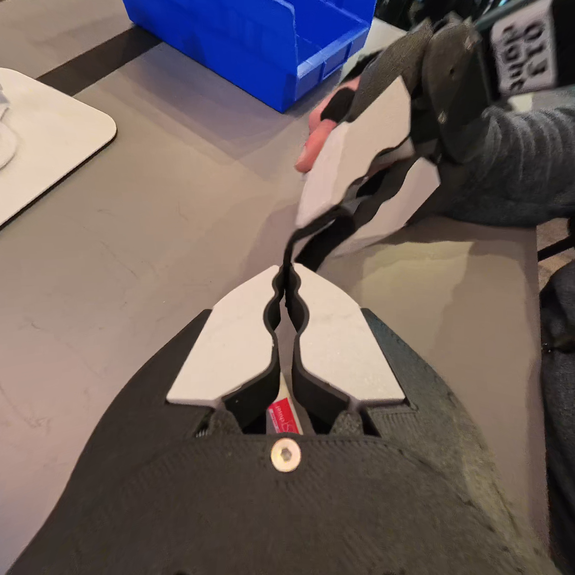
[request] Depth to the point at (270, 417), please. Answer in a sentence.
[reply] The point at (270, 417) lies at roughly 17.2 centimetres from the camera.
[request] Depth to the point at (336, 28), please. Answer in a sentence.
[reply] The point at (336, 28) lies at roughly 36.7 centimetres from the camera.
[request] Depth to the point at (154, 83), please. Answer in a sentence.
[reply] The point at (154, 83) lies at roughly 30.3 centimetres from the camera.
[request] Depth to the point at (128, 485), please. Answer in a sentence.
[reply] The point at (128, 485) lies at roughly 4.6 centimetres from the camera.
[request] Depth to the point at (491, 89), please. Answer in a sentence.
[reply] The point at (491, 89) lies at roughly 15.1 centimetres from the camera.
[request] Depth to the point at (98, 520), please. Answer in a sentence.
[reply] The point at (98, 520) lies at roughly 4.4 centimetres from the camera.
